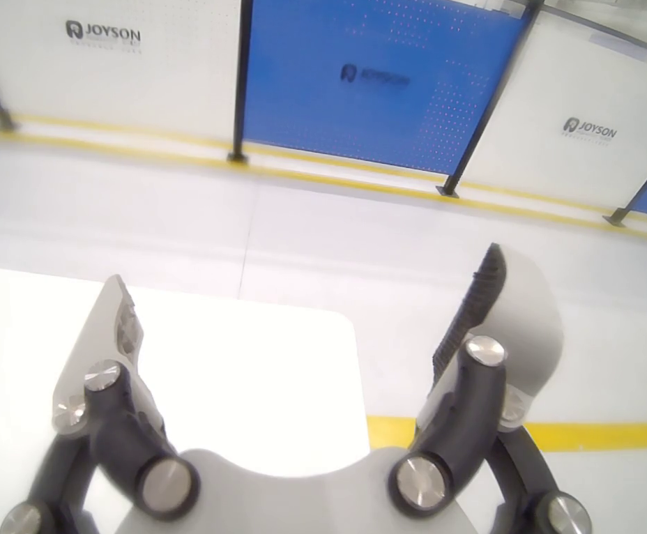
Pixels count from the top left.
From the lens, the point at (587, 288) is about 1.80 m away.
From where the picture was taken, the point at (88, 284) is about 0.45 m away.
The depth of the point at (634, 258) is 2.13 m.
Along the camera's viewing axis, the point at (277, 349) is 0.44 m out.
